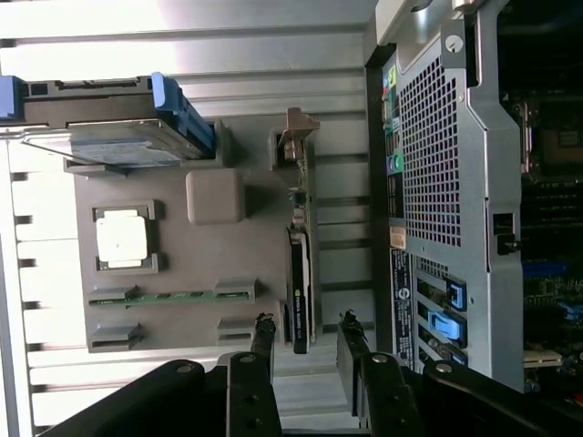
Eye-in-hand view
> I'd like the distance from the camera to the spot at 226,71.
roughly 32.7 cm
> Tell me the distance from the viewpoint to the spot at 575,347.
roughly 32.8 cm
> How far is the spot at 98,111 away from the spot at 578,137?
roughly 38.0 cm
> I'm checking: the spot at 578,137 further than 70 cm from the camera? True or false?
false
